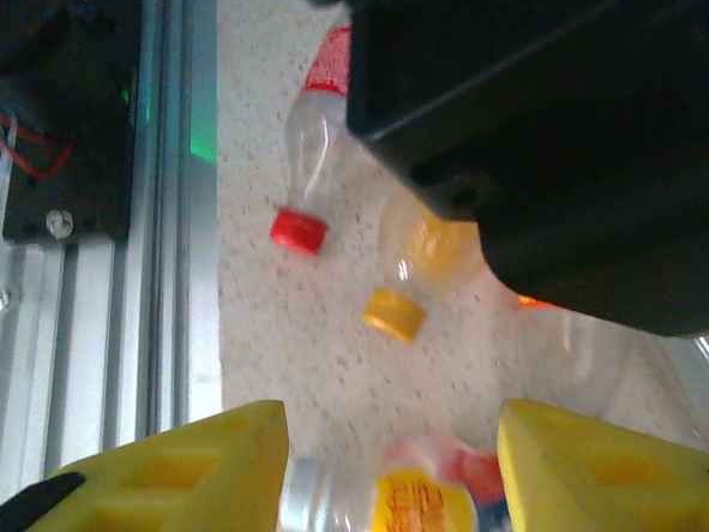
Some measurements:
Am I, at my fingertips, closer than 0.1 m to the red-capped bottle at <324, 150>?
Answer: no
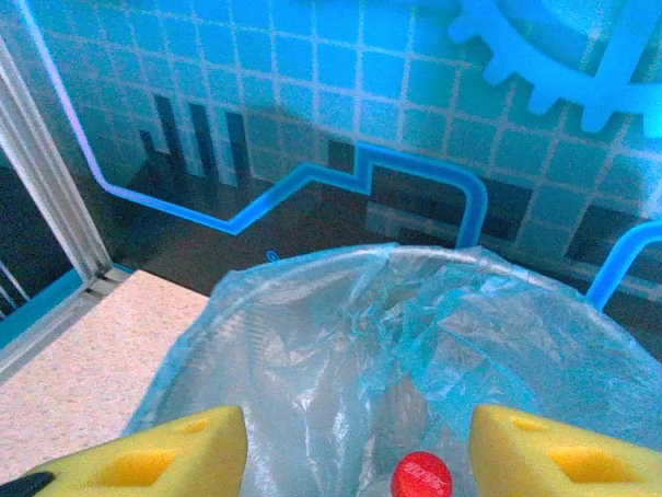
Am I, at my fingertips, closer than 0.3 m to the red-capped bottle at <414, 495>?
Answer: yes
